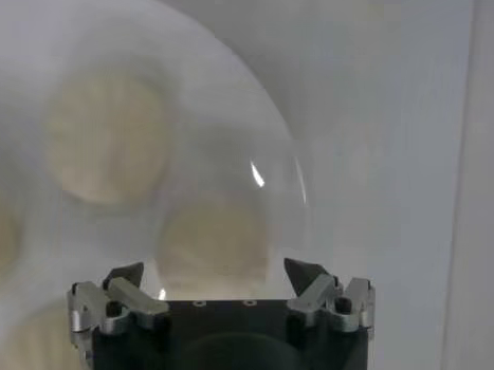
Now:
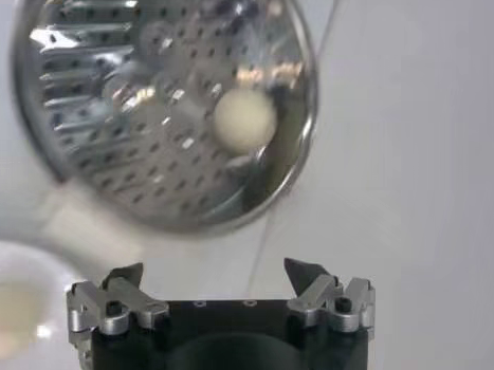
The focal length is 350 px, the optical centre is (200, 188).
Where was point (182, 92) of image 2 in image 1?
out of view
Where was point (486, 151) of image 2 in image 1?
out of view
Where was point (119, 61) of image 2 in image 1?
out of view
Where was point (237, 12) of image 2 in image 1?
out of view
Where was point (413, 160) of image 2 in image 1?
out of view
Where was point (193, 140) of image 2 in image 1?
out of view
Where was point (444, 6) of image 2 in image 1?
out of view
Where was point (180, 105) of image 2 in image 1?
out of view
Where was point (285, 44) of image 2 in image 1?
out of view
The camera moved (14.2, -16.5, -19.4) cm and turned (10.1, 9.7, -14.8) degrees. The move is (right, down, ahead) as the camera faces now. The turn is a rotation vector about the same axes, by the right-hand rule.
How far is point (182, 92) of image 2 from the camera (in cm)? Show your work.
Same point in image 1: out of view, so can't triangulate
Depth ≈ 37.6 cm
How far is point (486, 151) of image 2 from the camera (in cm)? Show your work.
Same point in image 1: out of view, so can't triangulate
Depth ≈ 40.5 cm
